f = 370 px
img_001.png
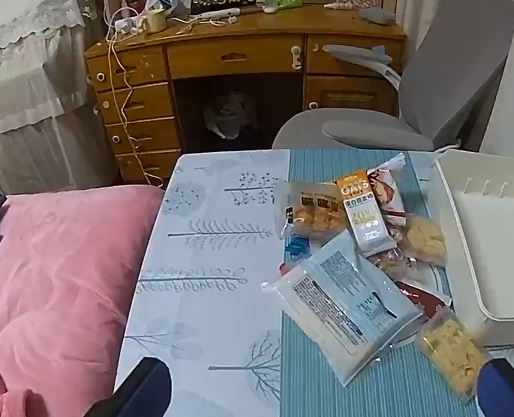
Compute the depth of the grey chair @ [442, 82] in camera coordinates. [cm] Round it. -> 79 cm
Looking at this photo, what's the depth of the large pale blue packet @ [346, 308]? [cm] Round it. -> 39 cm
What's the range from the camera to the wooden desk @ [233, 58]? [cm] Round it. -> 122 cm
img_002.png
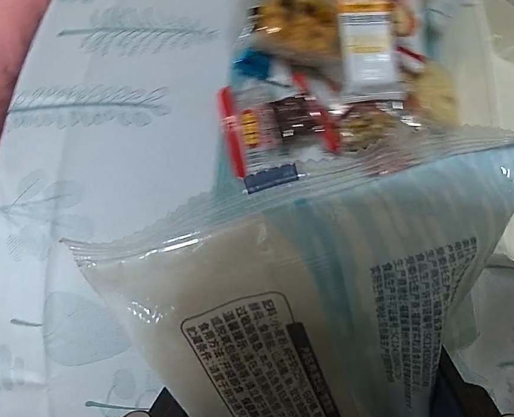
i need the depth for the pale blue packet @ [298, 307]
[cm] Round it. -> 8 cm
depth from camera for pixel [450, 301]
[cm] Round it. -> 8 cm
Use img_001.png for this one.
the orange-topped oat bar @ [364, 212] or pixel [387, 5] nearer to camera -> The orange-topped oat bar @ [364, 212]
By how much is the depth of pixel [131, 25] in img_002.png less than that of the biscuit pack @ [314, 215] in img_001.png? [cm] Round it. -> 17 cm
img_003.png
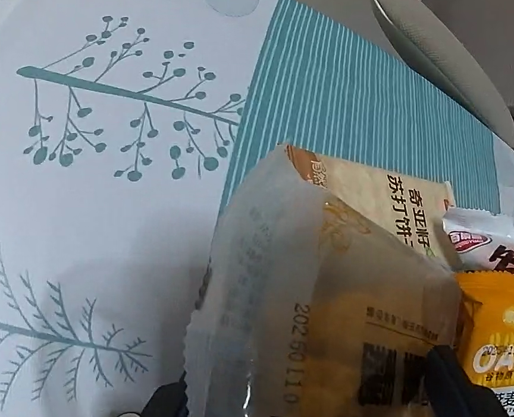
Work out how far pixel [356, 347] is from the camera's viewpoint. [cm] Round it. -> 8 cm
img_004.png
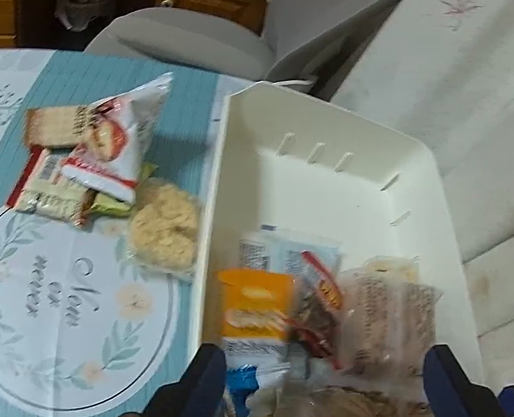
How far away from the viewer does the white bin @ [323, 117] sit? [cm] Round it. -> 37 cm
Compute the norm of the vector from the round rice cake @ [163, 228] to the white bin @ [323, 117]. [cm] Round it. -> 20 cm
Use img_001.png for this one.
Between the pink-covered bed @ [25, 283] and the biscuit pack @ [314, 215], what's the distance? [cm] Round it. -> 65 cm
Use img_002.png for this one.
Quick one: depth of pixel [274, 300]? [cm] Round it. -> 8 cm
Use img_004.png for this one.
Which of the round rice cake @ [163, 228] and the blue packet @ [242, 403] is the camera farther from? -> The round rice cake
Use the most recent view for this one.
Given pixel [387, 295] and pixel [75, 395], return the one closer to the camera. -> Pixel [75, 395]
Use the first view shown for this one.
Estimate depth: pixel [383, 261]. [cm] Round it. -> 44 cm
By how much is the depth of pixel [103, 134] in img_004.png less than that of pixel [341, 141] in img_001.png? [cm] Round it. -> 42 cm
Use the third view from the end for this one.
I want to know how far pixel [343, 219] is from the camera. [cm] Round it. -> 8 cm
